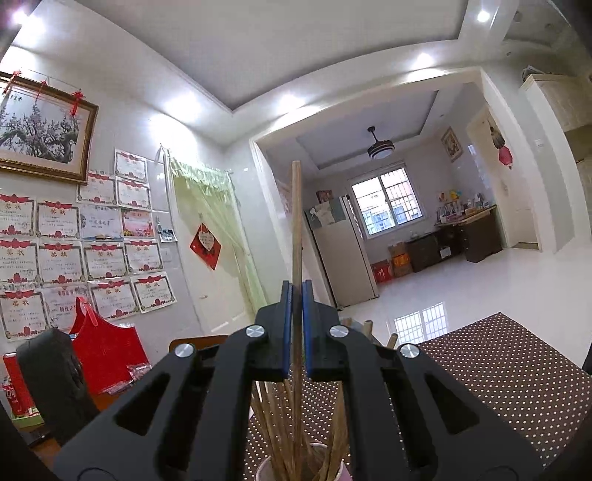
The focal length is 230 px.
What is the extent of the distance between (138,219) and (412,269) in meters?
4.143

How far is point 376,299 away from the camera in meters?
3.179

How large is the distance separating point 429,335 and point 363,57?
2.577 metres

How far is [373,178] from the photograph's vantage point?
4.419 m

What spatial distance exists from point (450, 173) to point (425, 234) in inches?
56.24

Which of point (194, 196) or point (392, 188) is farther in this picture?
point (392, 188)

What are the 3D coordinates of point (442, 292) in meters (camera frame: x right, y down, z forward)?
(1.793, 0.777, 2.270)

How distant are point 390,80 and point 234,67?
161.2cm

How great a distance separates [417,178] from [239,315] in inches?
159.98

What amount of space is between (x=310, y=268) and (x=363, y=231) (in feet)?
6.377

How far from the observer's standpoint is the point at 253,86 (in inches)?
72.05

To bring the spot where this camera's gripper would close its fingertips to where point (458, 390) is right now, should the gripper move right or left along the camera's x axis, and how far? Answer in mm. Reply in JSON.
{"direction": "right", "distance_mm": 49}

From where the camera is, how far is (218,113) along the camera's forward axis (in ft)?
6.282

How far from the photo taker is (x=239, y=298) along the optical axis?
199.9cm

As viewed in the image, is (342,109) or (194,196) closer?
(194,196)

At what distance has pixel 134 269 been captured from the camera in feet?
3.251

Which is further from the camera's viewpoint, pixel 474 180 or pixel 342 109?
pixel 474 180

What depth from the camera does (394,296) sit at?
297.6 centimetres

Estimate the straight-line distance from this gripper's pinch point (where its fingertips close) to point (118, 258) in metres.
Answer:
1.202

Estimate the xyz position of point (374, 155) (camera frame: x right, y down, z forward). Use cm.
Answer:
(125.9, -114.3, 331.0)

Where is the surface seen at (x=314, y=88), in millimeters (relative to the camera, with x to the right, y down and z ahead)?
(199, -1403, 1968)

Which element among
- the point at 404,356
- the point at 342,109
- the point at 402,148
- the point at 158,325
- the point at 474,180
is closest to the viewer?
the point at 404,356

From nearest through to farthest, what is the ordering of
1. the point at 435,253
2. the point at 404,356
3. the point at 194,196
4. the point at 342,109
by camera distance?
the point at 404,356 → the point at 194,196 → the point at 342,109 → the point at 435,253

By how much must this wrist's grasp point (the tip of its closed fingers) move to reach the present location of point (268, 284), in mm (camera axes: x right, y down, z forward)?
(-255, 515, 2088)

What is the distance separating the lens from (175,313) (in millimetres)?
1152

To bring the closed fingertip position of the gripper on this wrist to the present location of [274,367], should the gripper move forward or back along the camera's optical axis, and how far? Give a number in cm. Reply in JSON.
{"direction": "back", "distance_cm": 6.3}

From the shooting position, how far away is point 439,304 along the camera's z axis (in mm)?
2026
